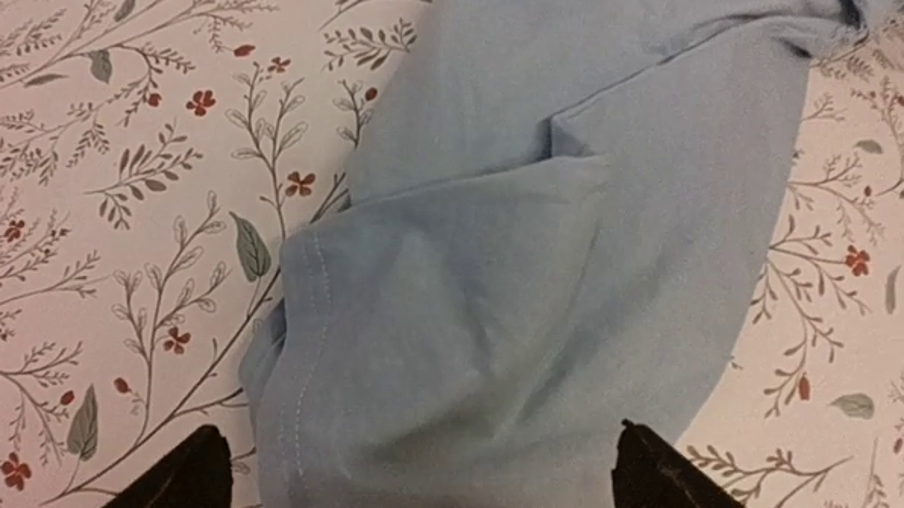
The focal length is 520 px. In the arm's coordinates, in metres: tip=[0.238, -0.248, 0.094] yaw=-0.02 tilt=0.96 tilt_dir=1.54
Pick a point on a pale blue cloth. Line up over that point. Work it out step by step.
Pale blue cloth: at (548, 219)
Where the gripper would land: (422, 459)
Gap right in the picture ≈ 0.041 m
Gap up in the picture ≈ 0.074 m
Picture right, in the arm's axes = (cos(yaw), sin(yaw)) = (cos(-0.02), sin(-0.02)) = (1.000, -0.020)
Picture up, in the arm's axes = (-sin(yaw), cos(yaw)) = (0.020, 1.000)
Move = gap right × picture right + gap up × picture up = 0.041 × (1.000, -0.020) + 0.074 × (0.020, 1.000) = (0.042, 0.073) m
New position = tip + move = (0.238, -0.248) + (0.042, 0.073) = (0.280, -0.175) m
Length of the move = √(0.042² + 0.073²) = 0.084 m
Lined up already (within 0.02 m)? 0.084 ≥ 0.02, so no
